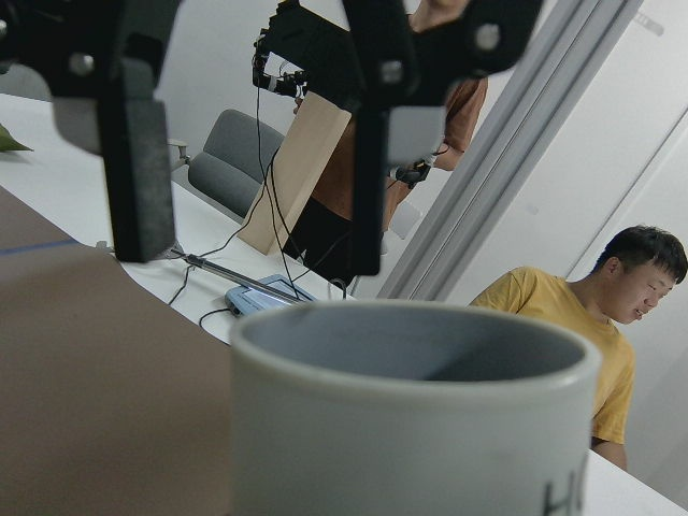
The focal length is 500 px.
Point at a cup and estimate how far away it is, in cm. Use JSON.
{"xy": [378, 407], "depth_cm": 8.8}
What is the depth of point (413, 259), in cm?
49.1
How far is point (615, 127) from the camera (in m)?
2.146
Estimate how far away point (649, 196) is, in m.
2.159
